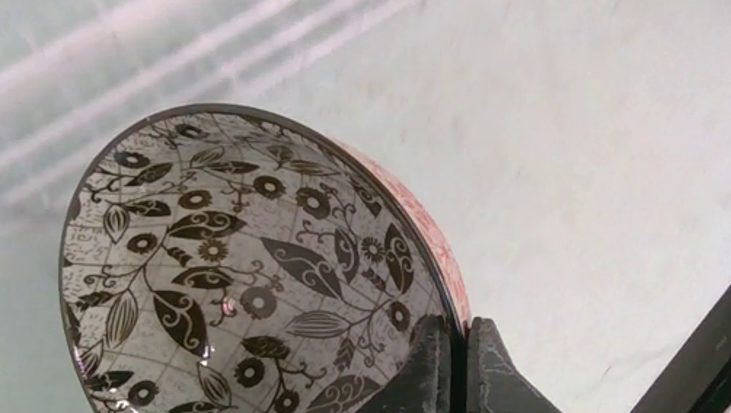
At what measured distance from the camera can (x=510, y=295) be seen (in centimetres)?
27.2

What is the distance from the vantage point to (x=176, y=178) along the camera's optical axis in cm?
17.3

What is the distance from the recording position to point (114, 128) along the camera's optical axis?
0.311m

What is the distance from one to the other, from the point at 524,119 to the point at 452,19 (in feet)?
0.206

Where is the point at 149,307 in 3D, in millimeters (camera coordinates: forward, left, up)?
(186, 60, -29)

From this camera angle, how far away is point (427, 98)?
30.2 centimetres

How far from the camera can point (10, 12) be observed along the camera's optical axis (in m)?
0.333

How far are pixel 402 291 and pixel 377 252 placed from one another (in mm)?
12

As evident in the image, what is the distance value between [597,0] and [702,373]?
19.0 centimetres

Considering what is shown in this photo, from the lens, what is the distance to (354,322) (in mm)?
168

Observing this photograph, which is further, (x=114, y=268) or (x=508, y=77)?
(x=508, y=77)

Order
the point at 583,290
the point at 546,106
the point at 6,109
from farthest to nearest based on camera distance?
the point at 6,109, the point at 546,106, the point at 583,290

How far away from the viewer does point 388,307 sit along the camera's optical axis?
162mm

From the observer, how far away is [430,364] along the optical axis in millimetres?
109

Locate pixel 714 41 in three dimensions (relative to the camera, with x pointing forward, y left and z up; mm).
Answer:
(299, -176, 85)

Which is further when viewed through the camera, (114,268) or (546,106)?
(546,106)

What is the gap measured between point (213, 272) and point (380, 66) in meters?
0.161

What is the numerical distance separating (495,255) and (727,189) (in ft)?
0.385

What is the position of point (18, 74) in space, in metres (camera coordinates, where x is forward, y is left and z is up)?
(0.323, 0.157, 0.059)

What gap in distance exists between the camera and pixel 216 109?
155mm

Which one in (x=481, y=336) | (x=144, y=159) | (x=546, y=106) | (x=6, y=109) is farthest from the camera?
(x=6, y=109)

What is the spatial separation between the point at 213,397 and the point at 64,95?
194 mm
